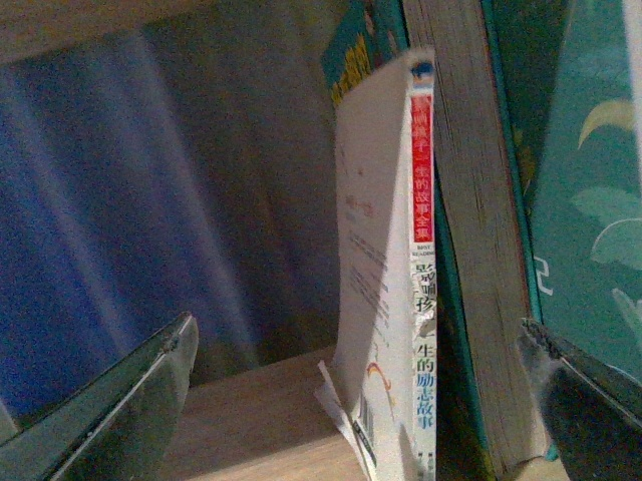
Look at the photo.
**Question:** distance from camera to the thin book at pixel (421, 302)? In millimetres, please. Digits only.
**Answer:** 133

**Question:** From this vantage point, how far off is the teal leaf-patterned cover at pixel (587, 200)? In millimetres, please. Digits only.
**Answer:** 131

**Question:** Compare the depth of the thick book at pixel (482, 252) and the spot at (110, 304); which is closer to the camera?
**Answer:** thick book at pixel (482, 252)

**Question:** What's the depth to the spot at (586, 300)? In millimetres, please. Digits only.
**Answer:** 145

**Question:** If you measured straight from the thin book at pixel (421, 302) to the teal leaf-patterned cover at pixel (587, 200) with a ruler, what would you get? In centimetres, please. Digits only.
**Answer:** 6.4

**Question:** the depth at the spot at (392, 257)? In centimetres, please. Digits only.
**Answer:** 14.8

